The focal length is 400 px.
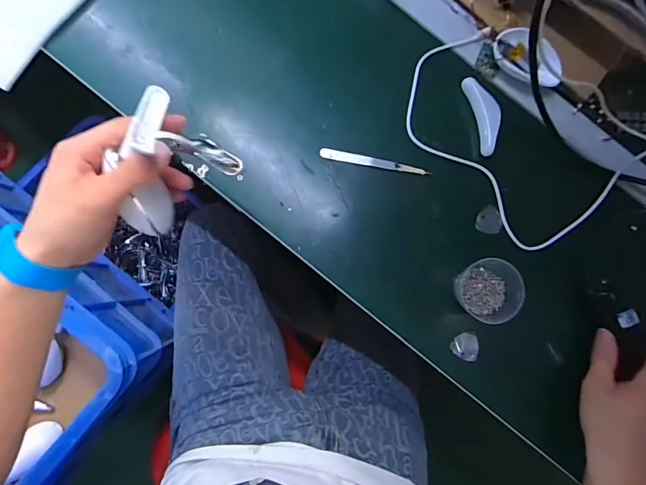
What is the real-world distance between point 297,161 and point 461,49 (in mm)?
235

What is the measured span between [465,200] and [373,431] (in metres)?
0.328

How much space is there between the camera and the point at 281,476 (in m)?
0.455

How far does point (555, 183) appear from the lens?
0.450m

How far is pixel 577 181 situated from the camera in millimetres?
436

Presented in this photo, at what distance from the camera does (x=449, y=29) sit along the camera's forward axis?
464 mm

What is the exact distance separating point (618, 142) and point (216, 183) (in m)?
0.492

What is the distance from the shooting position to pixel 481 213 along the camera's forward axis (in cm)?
45.5

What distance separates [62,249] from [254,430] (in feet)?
1.092

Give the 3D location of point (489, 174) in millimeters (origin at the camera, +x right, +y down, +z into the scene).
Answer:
(189, -77, 451)

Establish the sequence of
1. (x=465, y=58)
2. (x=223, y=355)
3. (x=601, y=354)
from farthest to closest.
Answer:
(x=223, y=355) > (x=465, y=58) > (x=601, y=354)

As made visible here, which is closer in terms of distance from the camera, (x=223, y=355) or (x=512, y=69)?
(x=512, y=69)

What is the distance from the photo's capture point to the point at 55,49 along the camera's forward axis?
43.9cm

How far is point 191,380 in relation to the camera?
550mm

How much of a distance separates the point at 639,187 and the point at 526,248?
16.6cm

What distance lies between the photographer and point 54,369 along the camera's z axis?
55.2 cm

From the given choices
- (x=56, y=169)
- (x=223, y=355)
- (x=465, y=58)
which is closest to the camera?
(x=56, y=169)

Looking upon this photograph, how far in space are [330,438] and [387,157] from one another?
345 millimetres

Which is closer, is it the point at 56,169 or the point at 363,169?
the point at 56,169

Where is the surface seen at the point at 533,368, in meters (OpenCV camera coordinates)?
(0.241, 0.143, 0.453)

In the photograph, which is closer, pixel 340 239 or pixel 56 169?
pixel 56 169

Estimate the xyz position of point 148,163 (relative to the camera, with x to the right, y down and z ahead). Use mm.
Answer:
(-129, -58, 291)

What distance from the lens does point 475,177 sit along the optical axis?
0.451 metres
